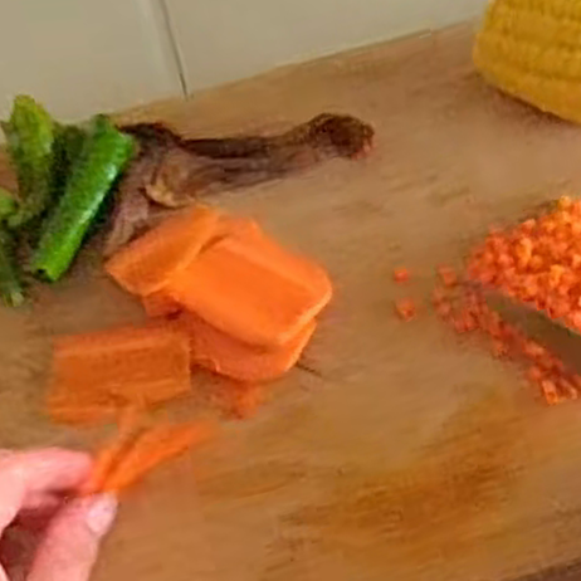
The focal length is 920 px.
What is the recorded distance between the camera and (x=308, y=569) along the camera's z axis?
0.291m

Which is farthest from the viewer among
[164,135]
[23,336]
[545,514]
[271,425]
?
[164,135]

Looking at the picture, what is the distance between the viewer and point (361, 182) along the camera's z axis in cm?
38.0

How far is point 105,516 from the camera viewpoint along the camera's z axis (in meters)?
0.294

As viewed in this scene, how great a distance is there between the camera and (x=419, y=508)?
29.7 cm

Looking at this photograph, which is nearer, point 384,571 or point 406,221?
point 384,571

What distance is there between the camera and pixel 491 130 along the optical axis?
1.258 feet

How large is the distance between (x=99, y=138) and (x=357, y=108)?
104 mm

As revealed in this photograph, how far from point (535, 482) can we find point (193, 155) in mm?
196

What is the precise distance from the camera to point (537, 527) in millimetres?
286

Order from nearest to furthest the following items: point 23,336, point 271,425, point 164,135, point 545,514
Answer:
point 545,514
point 271,425
point 23,336
point 164,135

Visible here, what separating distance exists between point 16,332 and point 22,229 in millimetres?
43

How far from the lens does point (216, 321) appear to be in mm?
333

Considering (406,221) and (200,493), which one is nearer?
(200,493)

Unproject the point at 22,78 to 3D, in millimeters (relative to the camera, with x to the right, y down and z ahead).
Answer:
(-259, -203, 1005)

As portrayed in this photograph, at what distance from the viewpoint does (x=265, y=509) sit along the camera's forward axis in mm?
303

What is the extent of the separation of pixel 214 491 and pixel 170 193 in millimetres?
132

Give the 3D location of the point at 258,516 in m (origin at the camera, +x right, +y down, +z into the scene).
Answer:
(-0.011, 0.075, 0.302)

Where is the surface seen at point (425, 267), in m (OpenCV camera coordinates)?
(0.051, -0.009, 0.346)

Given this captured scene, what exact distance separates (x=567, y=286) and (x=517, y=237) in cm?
3.3

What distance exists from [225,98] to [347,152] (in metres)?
0.061

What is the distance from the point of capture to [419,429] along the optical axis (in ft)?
1.022

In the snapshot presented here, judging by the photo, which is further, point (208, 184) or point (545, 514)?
point (208, 184)
